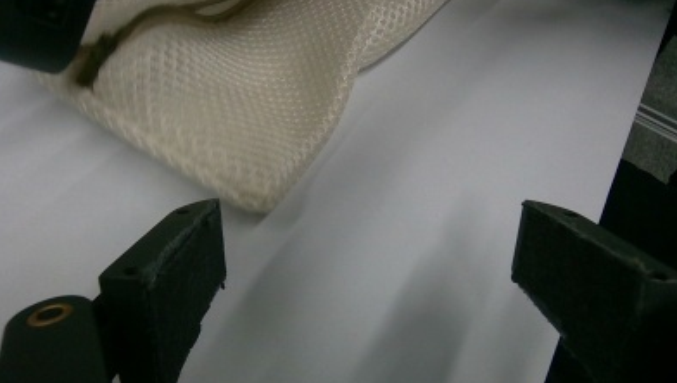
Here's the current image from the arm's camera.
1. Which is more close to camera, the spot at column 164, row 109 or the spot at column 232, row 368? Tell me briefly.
The spot at column 232, row 368 is closer to the camera.
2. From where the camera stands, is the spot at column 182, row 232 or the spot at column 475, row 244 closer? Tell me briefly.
The spot at column 182, row 232 is closer to the camera.
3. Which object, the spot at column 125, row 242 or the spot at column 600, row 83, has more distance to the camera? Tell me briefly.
The spot at column 600, row 83 is more distant.
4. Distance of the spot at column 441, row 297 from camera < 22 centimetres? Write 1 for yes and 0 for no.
1
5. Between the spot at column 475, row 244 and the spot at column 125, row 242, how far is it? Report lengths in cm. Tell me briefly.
It's about 11.7 centimetres.
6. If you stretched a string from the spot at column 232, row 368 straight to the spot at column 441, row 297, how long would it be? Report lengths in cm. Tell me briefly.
Best guess: 6.7 centimetres.
